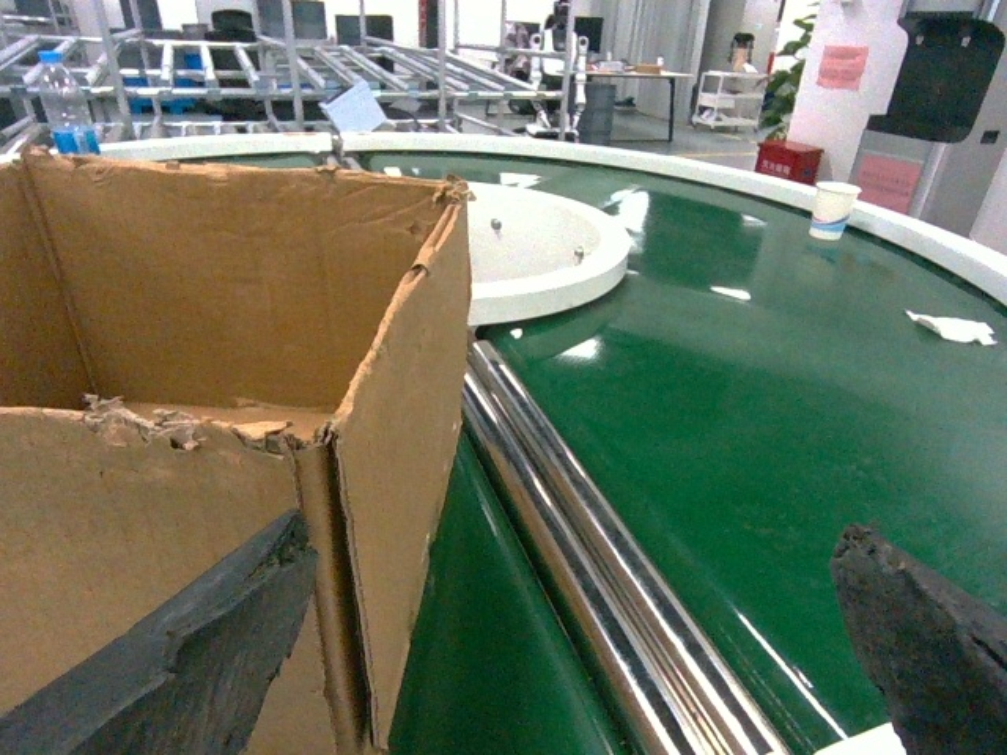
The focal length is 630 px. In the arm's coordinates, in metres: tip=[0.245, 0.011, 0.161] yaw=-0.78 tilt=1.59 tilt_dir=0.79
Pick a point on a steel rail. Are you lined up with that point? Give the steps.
Steel rail: at (598, 535)
Going straight down, the gripper lands: below the image
Gap right in the image ≈ 0.053 m
Gap up in the image ≈ 0.251 m
Image right, in the arm's axes = (cos(yaw), sin(yaw)) = (cos(-0.78), sin(-0.78)) = (0.711, -0.703)
Image up, in the arm's axes = (-sin(yaw), cos(yaw)) = (0.703, 0.711)
Move = gap right × image right + gap up × image up = 0.053 × (0.711, -0.703) + 0.251 × (0.703, 0.711) = (0.214, 0.141) m
Target = tip + move = (0.245, 0.011) + (0.214, 0.141) = (0.459, 0.152) m
Distance to move = √(0.214² + 0.141²) = 0.256 m
Lined up (within 0.02 m)? 0.256 ≥ 0.02, so no
